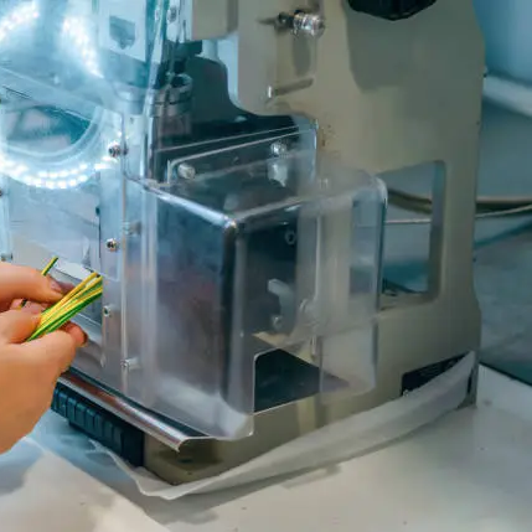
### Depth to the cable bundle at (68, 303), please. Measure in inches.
67.4 in.

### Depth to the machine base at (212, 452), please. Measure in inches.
69.1 in.

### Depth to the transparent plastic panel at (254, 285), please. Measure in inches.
64.7 in.

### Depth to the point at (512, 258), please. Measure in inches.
83.1 in.

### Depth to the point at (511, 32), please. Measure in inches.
84.0 in.

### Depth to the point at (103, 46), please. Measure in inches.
66.4 in.

